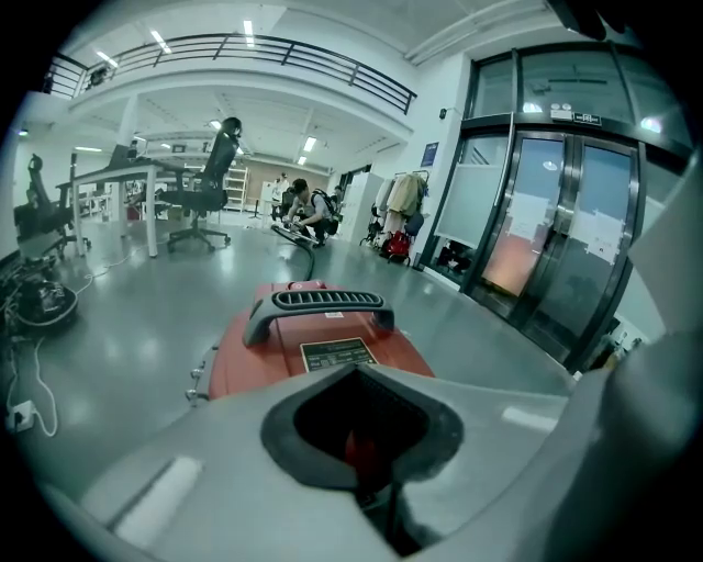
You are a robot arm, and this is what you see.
Of the point at column 441, row 148 and the point at column 204, row 324, the shallower in depth is the point at column 204, row 324.
The estimated depth of the point at column 385, row 254 from the camera is 2.70 m.
The vector from the point at column 356, row 226 to the point at column 313, row 133 has a length of 2.71 m.
The depth of the point at column 243, row 229 is 2.13 m.
The point at column 356, row 226 appears at a camera distance of 3.47 m.
